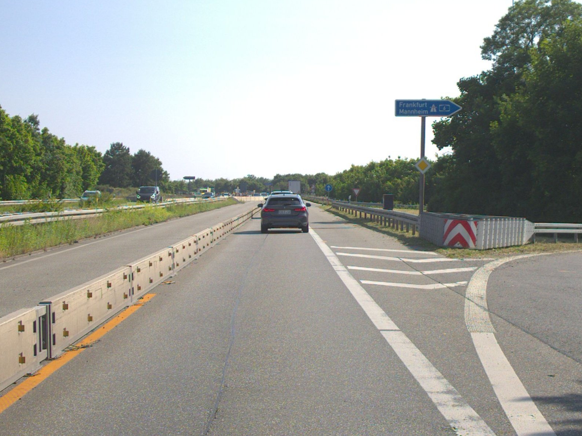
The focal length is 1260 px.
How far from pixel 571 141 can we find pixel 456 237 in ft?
98.6

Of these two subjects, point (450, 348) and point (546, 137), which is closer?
point (450, 348)

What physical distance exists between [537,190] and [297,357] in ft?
169

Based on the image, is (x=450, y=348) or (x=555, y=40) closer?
(x=450, y=348)

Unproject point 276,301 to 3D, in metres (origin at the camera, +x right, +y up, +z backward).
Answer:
(-0.21, -1.18, -18.03)

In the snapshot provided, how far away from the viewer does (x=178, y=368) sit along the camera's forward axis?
36.4 feet

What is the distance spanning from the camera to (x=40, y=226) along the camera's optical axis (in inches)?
1373

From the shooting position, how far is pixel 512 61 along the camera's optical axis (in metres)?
69.4

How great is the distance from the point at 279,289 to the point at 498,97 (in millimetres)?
53214

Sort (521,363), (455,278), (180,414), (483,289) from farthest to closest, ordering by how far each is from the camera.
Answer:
1. (455,278)
2. (483,289)
3. (521,363)
4. (180,414)

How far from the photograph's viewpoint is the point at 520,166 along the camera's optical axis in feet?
209

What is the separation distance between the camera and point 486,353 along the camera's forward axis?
12207 mm

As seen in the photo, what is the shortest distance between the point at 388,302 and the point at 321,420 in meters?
9.52

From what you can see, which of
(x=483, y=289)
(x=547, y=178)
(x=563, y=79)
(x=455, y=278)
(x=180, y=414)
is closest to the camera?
(x=180, y=414)

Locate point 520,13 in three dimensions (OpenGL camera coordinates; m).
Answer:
(12.88, 11.45, -70.86)

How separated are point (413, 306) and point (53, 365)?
698 centimetres

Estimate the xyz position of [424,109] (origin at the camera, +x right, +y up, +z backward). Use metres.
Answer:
(6.00, 4.89, -56.94)

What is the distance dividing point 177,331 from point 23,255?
16.5m

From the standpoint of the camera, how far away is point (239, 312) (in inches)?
642

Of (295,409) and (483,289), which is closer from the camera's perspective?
(295,409)

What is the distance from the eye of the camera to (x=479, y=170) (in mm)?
66314

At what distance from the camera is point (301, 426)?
8.35 metres

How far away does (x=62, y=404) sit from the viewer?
934cm
